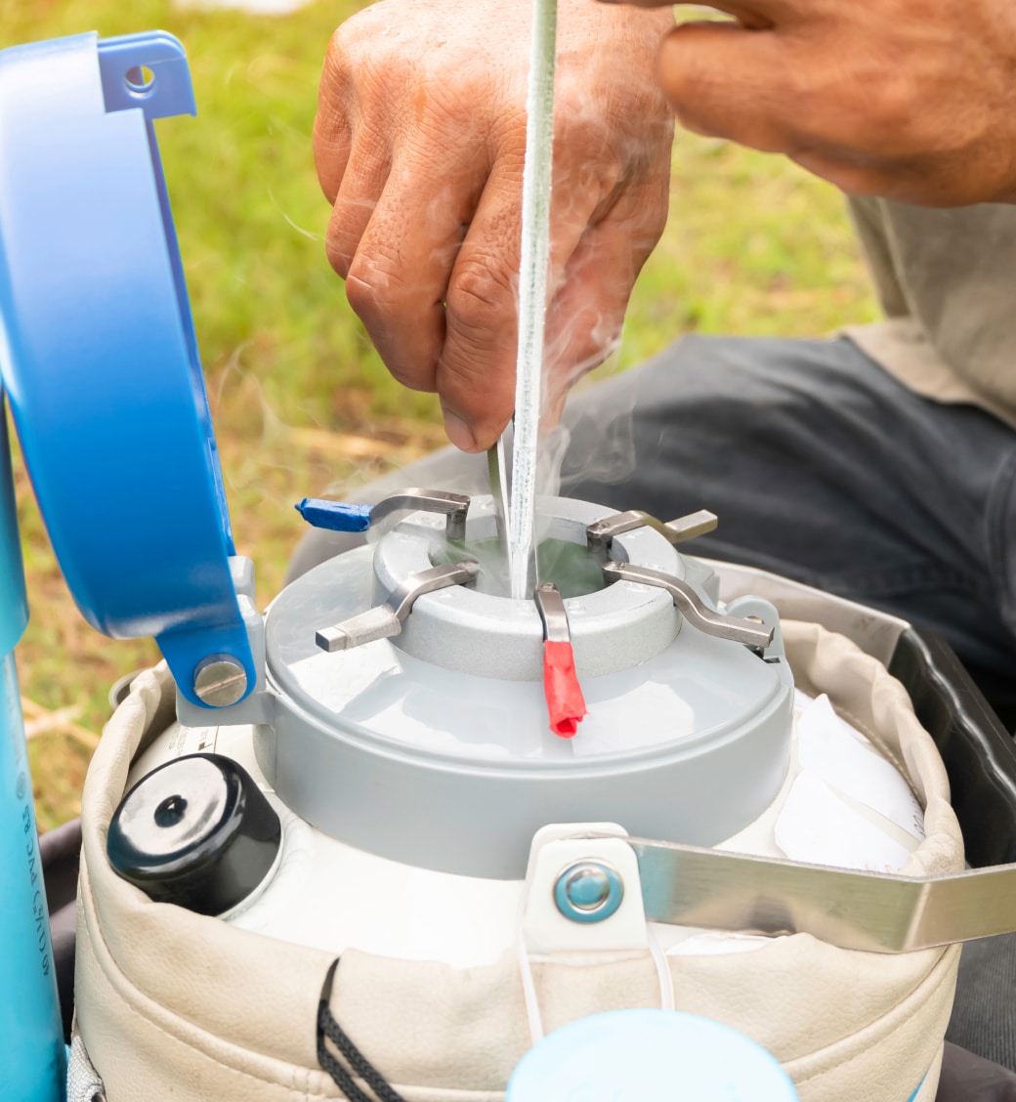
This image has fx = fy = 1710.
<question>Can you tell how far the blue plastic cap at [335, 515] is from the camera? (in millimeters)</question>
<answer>670</answer>
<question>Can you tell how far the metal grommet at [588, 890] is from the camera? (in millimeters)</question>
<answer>542</answer>
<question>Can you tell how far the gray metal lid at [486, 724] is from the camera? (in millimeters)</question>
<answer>576</answer>
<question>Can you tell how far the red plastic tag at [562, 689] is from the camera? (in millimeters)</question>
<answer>560</answer>
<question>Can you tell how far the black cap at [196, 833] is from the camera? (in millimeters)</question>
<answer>548</answer>
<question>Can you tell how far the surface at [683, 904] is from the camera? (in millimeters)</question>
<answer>559</answer>
